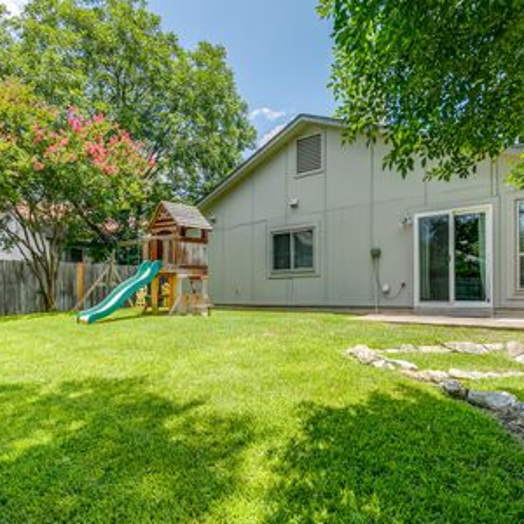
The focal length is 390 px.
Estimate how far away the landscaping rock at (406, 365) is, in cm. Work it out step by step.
Opposite edges: (390, 361), (418, 368)
Real size ≈ 32.7 cm
Apparent size = √((418 - 390)² + (368 - 361)²) = 29 px
Distance = focal length · real size / apparent size = 390 · 32.7 / 29 = 439.8 cm
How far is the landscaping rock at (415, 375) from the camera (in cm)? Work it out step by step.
Opposite edges: (402, 372), (429, 376)
Real size ≈ 28.7 cm
Apparent size = √((429 - 402)² + (376 - 372)²) = 27 px
Distance = focal length · real size / apparent size = 390 · 28.7 / 27 = 414.6 cm
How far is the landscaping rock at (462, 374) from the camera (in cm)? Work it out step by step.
Opposite edges: (447, 372), (480, 377)
Real size ≈ 34.3 cm
Apparent size = √((480 - 447)² + (377 - 372)²) = 33 px
Distance = focal length · real size / apparent size = 390 · 34.3 / 33 = 405.4 cm
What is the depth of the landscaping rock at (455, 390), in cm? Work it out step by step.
Opposite edges: (441, 381), (467, 397)
Real size ≈ 27.1 cm
Apparent size = √((467 - 441)² + (397 - 381)²) = 31 px
Distance = focal length · real size / apparent size = 390 · 27.1 / 31 = 340.9 cm
